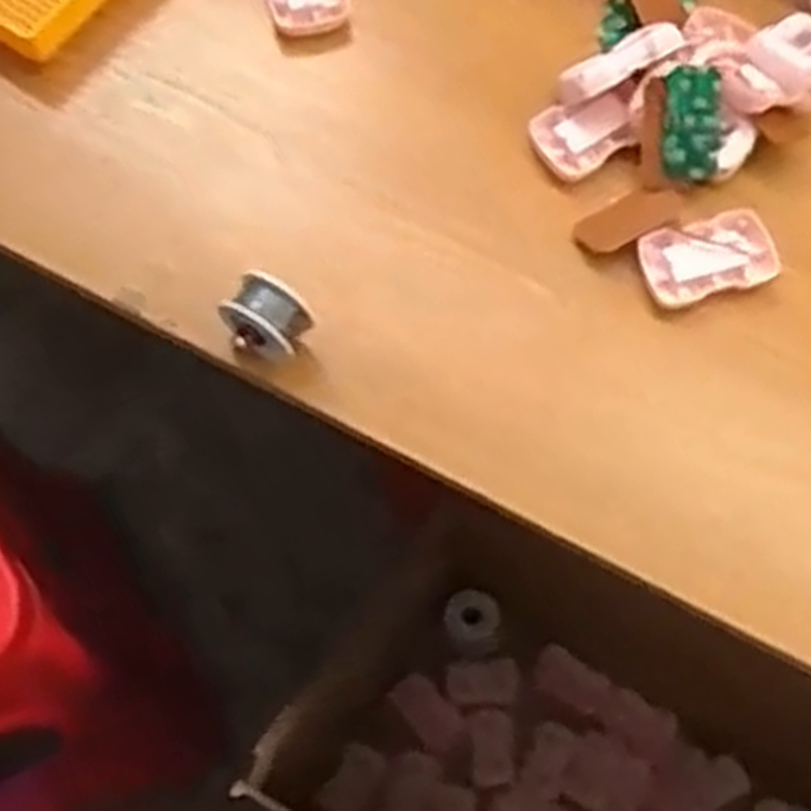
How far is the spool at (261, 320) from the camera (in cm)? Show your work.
Opposite edges: (224, 300), (293, 356)
True size ≈ 5.5 cm
Size in pixels = √((293 − 224)² + (356 − 300)²) = 89 px
Focal length ≈ 1250 px
Distance = focal length × true size / size in pixels = 1250 × 5.5 / 89 = 77.2 cm
